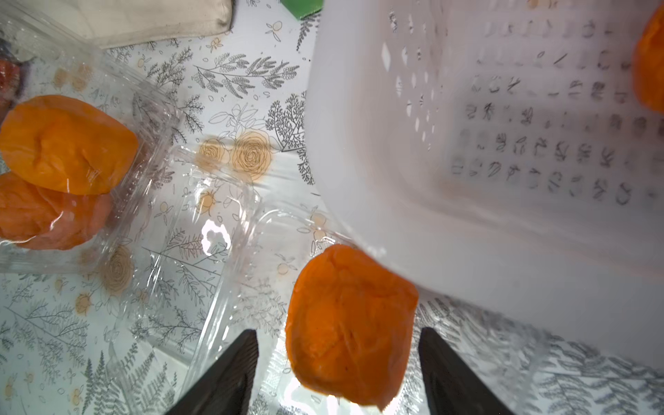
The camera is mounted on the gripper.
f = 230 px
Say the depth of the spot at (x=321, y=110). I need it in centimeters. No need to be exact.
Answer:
The depth is 6 centimeters.
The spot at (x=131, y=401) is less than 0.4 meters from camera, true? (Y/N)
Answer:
Y
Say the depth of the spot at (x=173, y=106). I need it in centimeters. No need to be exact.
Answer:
Its depth is about 22 centimeters.
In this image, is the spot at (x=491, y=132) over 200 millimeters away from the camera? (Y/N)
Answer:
N
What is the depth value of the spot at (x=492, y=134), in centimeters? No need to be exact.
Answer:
Around 14 centimeters.
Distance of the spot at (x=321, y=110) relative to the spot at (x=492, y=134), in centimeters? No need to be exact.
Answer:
roughly 13 centimeters
